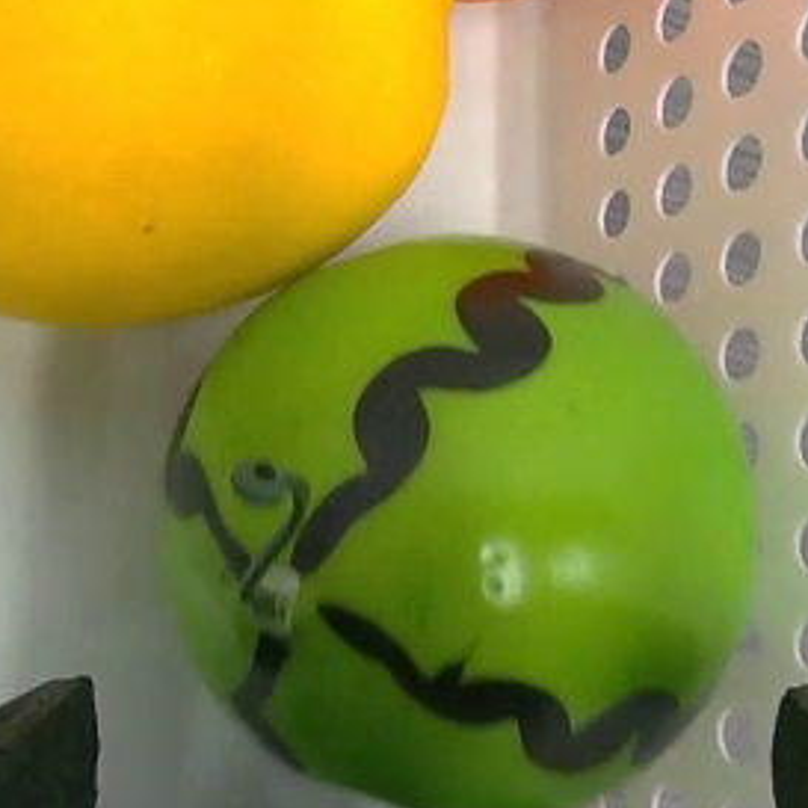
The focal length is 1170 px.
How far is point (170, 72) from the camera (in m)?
0.130
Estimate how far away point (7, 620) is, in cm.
18.0
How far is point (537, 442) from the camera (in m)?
0.135
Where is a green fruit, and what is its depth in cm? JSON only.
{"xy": [457, 540], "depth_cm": 13.2}
